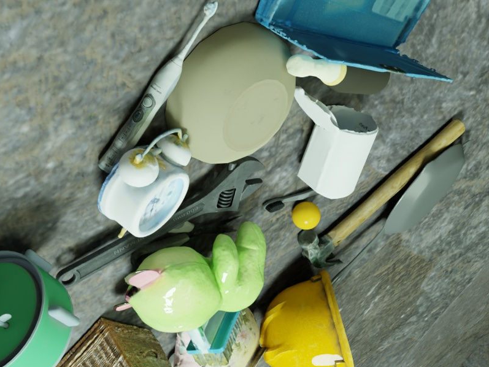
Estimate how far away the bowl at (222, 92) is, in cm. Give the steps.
Opposite edges: (230, 24), (230, 162)
Real size parallel to the image plane: about 14.0 cm
Size in the image = 162 - 24 = 138 px
Focal length: about 560 px
Distance = focal length * real size / size in the image = 560 * 14.0 / 138 = 56.8 cm
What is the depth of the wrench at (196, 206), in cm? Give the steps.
Opposite edges: (64, 286), (261, 163)
Real size parallel to the image plane: about 26.2 cm
Size in the image = sqrt((261 - 64)^2 + (286 - 163)^2) = 232 px
Distance = focal length * real size / size in the image = 560 * 26.2 / 232 = 63.2 cm
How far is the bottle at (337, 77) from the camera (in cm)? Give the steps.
Opposite edges: (285, 66), (385, 86)
Real size parallel to the image plane: about 11.0 cm
Size in the image = sqrt((385 - 285)^2 + (86 - 66)^2) = 102 px
Distance = focal length * real size / size in the image = 560 * 11.0 / 102 = 60.4 cm
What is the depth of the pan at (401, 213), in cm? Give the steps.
Opposite edges: (450, 146), (339, 280)
Real size parallel to the image plane: about 30.0 cm
Size in the image = sqrt((450 - 339)^2 + (280 - 146)^2) = 174 px
Distance = focal length * real size / size in the image = 560 * 30.0 / 174 = 96.6 cm
